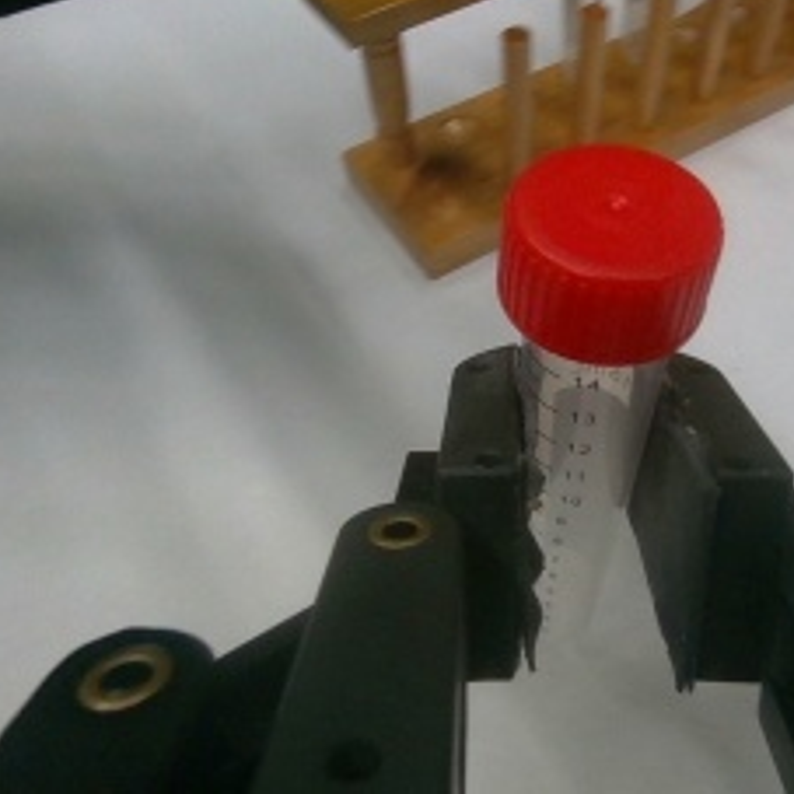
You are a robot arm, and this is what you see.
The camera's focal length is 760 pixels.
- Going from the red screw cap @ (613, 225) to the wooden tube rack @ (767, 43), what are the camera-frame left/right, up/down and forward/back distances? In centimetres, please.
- 9.6 cm to the right, then 12.0 cm up, then 24.2 cm forward.
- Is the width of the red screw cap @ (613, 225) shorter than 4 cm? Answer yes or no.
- Yes.
